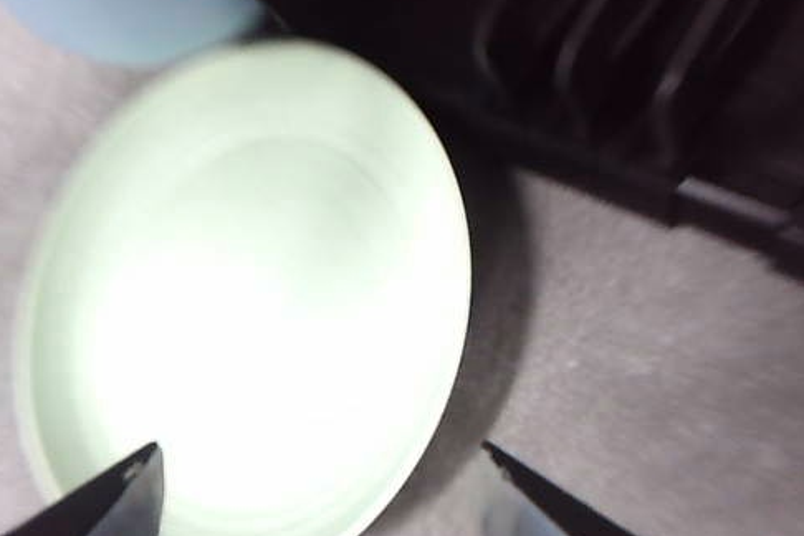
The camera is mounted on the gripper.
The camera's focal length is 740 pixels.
In the approach direction, what's the distance between the fingertips and the green plate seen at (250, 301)? 163 millimeters.
Please say if the green plate is on the left or right of the tool. Left.
